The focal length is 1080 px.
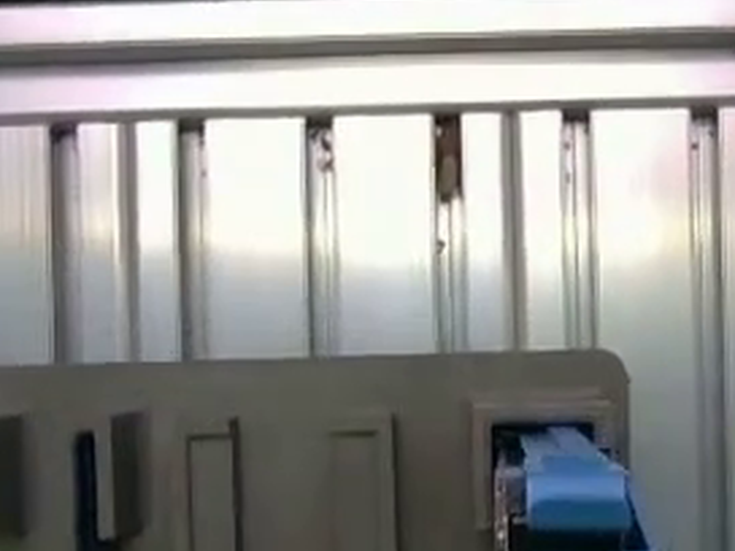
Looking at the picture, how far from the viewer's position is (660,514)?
0.32m

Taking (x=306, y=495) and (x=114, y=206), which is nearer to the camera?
(x=306, y=495)

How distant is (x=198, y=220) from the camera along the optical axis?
0.35m

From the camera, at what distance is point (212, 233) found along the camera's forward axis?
1.126 feet

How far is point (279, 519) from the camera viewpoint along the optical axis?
32.5cm

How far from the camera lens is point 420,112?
0.34 m

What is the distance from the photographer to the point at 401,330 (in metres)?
0.33

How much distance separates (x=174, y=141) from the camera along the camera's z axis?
0.35 meters

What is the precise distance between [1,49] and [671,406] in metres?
0.24

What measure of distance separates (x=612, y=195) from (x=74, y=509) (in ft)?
0.60

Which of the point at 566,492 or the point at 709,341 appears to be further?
the point at 709,341

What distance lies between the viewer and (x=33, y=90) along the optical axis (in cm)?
35.3

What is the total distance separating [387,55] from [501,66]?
0.117ft

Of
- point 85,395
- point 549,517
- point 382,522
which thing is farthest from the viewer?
point 85,395

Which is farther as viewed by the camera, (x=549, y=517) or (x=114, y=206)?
(x=114, y=206)

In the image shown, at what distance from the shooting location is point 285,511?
1.065 feet

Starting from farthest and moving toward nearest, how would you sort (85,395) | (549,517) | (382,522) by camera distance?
(85,395) → (382,522) → (549,517)

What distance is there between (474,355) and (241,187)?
0.09 metres

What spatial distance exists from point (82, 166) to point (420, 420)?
13.2 cm

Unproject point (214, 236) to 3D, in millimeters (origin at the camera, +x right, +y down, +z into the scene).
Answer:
(-47, -12, 343)

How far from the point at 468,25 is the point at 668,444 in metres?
0.14

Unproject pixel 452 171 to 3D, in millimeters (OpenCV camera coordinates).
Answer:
(27, -32, 341)

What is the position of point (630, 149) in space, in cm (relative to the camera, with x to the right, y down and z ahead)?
(8.2, -3.9, 33.1)
